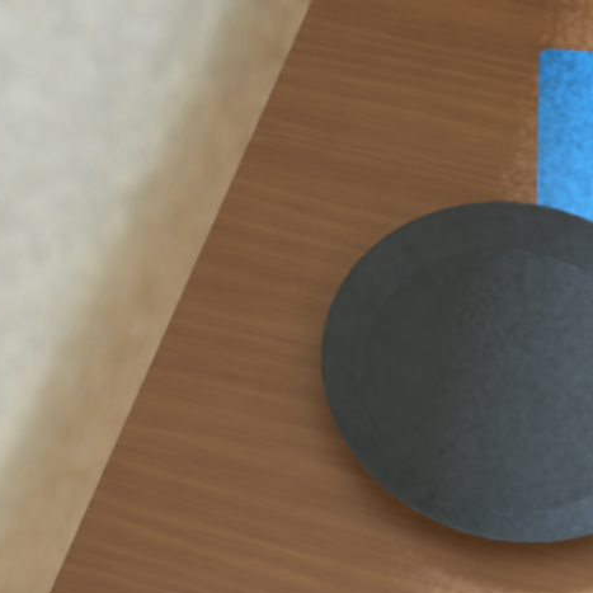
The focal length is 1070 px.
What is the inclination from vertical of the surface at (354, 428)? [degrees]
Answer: 52°.
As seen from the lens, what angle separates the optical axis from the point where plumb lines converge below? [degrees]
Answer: 32°.
